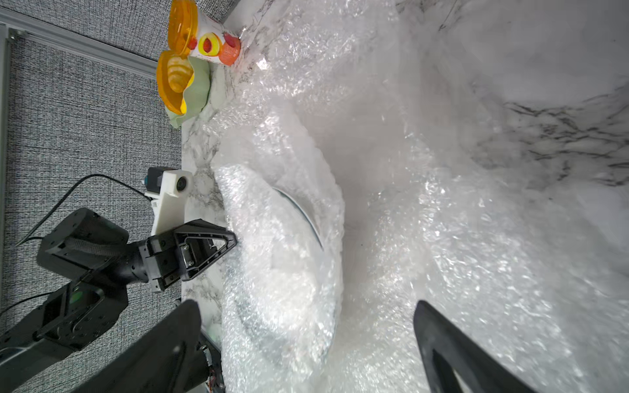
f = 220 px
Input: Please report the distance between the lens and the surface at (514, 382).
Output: 5.9 cm
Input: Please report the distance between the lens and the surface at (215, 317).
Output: 52.1 cm
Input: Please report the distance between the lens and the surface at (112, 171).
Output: 68.0 cm
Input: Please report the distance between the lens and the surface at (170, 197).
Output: 28.4 cm
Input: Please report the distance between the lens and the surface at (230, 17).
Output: 49.4 cm
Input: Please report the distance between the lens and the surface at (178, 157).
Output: 80.7 cm
